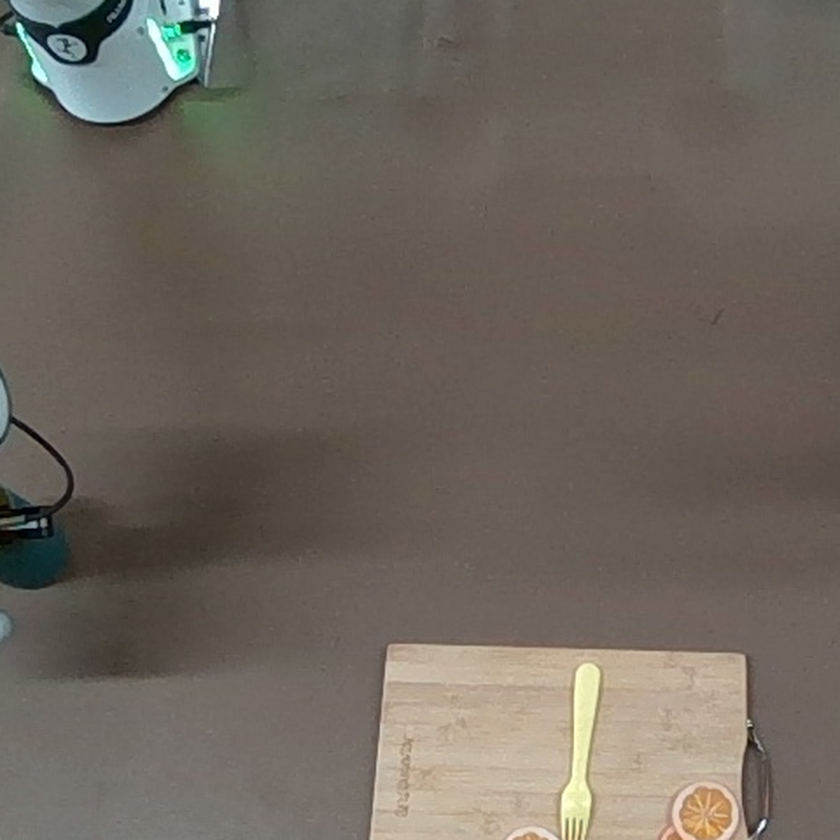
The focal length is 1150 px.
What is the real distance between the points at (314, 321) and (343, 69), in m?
0.321
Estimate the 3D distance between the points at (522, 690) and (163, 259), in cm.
60.6
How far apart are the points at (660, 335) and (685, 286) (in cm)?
6.4
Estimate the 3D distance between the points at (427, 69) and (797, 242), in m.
0.459
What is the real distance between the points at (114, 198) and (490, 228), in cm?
41.4
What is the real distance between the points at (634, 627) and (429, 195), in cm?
52.4
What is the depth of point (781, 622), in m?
1.082
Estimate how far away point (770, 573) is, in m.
1.098
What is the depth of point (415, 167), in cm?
126.5
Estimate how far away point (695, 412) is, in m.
1.157
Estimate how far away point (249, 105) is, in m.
1.297
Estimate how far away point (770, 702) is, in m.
1.055
